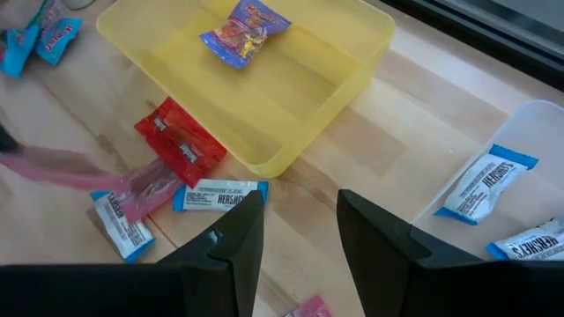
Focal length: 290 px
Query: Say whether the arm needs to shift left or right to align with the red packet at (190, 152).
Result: left
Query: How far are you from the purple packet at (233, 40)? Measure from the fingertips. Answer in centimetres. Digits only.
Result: 27.5
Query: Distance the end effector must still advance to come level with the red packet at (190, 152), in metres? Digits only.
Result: 0.173
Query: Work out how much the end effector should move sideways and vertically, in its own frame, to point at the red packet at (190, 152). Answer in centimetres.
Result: left by 10.1, then down by 4.0
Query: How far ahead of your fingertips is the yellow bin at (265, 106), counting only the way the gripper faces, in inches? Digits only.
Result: 8.5
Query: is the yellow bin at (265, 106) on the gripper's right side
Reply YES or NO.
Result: NO
